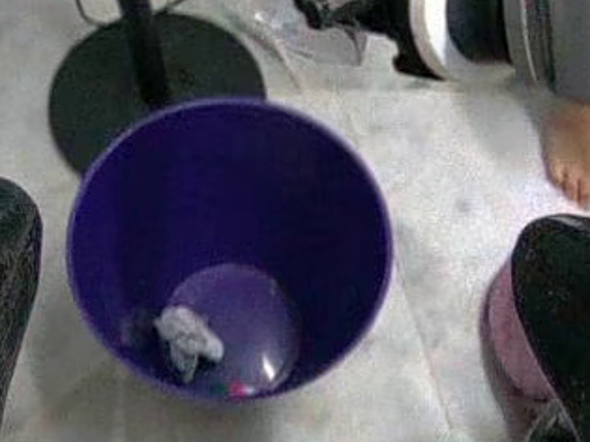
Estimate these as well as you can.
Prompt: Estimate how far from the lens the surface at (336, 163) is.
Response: 68.1 cm.

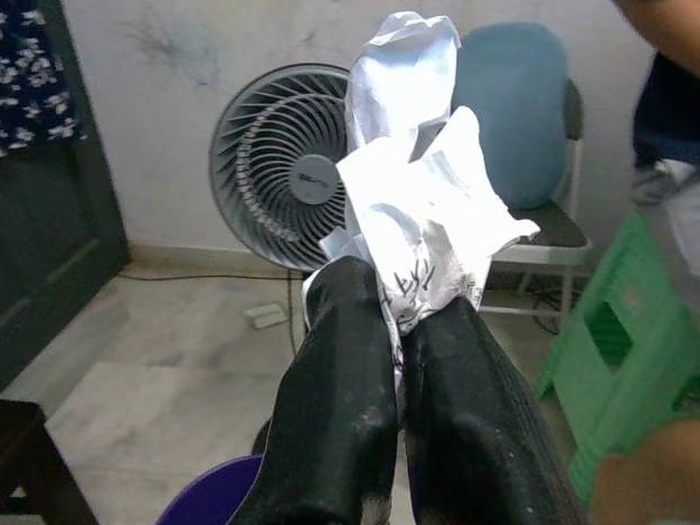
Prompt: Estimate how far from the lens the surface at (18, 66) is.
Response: 100.5 cm.

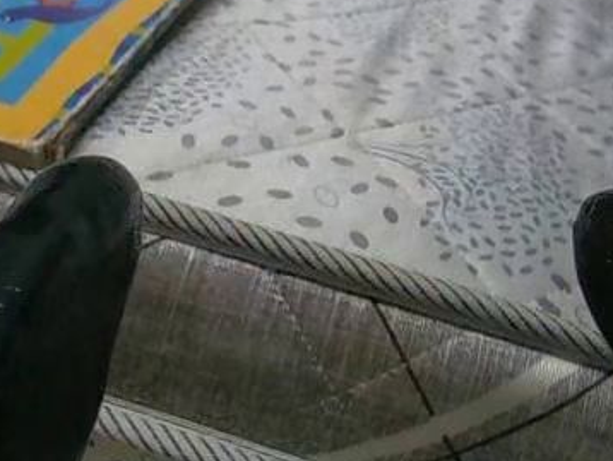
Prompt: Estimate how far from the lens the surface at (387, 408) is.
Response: 22.9 cm.

